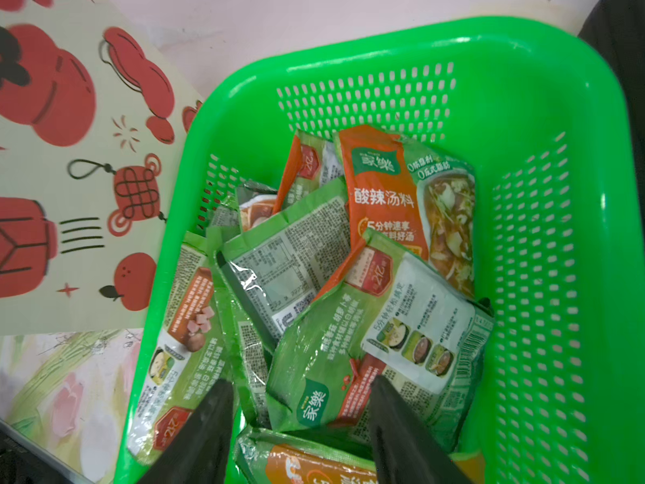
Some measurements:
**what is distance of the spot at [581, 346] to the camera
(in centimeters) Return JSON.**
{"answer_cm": 14.1}

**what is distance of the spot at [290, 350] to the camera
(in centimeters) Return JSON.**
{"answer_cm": 16.0}

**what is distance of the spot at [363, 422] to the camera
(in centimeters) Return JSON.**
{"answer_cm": 17.3}

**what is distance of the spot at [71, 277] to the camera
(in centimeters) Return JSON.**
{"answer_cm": 14.2}

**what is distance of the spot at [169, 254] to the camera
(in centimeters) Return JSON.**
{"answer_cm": 19.5}

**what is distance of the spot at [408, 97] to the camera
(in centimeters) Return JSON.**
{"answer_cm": 21.0}

